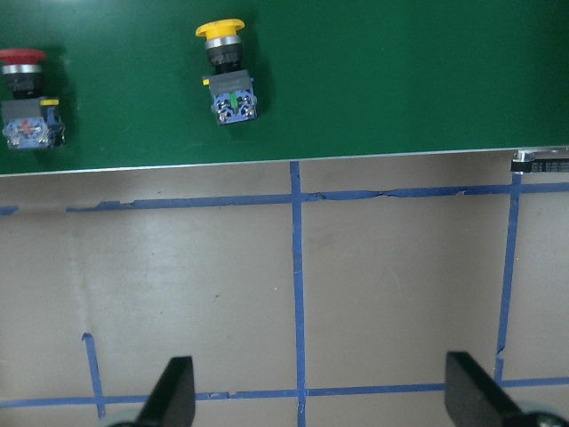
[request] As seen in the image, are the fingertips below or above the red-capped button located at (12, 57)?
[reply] In the image, the fingertips are below the red-capped button located at (12, 57).
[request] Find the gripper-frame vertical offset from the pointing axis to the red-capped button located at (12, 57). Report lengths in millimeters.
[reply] Move 164 millimeters up.
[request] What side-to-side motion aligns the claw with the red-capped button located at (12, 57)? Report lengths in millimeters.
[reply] Roughly 234 millimeters to the left.
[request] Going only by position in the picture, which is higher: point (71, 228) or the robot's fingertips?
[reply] In the picture, point (71, 228) appears higher than the robot's fingertips.
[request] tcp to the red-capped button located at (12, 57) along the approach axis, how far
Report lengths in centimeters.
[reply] Looks like 19.1 centimeters.
